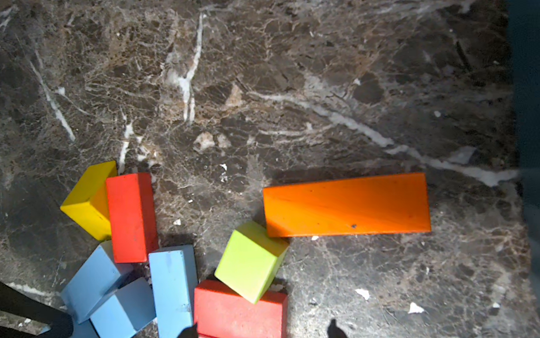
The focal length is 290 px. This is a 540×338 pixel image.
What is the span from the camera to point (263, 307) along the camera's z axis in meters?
0.18

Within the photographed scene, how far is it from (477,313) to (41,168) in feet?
1.10

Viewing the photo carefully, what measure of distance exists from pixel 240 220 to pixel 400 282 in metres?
0.10

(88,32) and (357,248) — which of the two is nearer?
(357,248)

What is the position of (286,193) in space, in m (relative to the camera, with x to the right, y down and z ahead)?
(0.009, 0.014, 0.174)

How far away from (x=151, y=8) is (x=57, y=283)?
22.9 centimetres

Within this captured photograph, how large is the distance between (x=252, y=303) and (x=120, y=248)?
0.11m

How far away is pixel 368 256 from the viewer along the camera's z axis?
175 millimetres

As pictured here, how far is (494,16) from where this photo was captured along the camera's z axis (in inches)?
6.16

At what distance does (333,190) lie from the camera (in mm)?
166

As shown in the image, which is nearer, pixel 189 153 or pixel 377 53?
pixel 377 53

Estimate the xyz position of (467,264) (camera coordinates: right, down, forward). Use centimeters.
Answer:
(10.6, 4.8, 16.1)

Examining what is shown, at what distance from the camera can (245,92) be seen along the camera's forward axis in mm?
196

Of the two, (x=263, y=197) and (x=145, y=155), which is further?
(x=145, y=155)

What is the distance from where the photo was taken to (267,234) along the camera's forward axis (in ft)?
0.58

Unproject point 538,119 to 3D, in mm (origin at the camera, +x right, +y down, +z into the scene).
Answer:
(105, -18, 120)

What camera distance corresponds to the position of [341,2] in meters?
0.18

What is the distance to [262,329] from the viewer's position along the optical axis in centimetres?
17.9

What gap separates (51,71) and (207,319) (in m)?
0.23

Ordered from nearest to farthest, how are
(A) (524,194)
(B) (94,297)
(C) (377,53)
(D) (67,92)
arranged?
(A) (524,194) < (C) (377,53) < (B) (94,297) < (D) (67,92)

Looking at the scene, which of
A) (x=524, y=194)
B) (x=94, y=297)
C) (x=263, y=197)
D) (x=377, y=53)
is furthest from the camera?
(x=94, y=297)

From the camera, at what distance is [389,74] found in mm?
171

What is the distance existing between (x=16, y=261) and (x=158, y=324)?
0.562 feet
